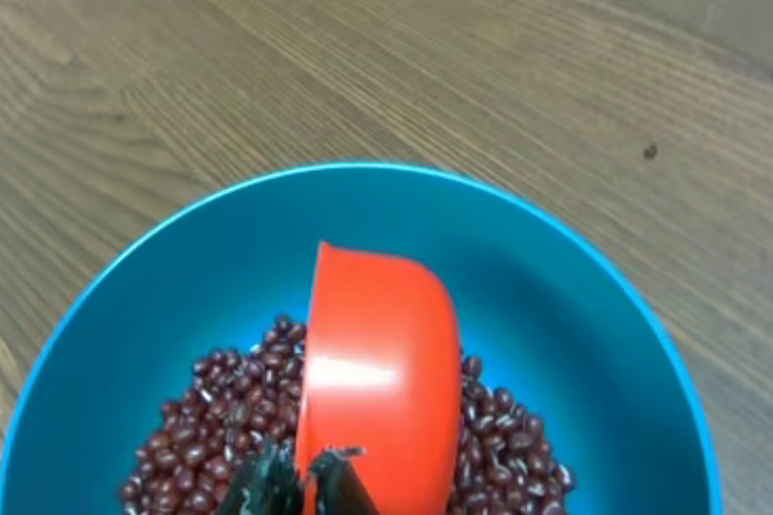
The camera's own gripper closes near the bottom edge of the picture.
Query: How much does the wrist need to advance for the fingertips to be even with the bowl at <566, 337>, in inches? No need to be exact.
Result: Roughly 4 in ahead of the tips.
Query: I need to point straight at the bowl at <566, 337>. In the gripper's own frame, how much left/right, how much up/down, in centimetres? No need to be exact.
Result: Move 7 cm right and 4 cm down.
